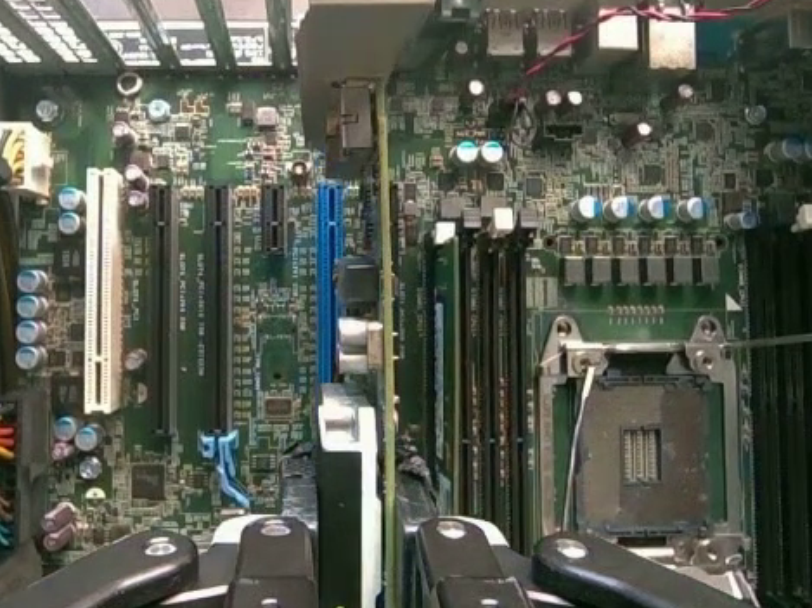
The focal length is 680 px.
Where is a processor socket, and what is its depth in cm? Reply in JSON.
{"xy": [639, 449], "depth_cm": 25.2}
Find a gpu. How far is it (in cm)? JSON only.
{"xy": [352, 520], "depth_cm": 12.1}
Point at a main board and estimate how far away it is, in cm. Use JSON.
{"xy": [269, 364], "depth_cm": 25.2}
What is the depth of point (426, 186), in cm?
25.7
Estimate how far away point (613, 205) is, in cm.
25.0
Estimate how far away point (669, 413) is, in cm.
25.3
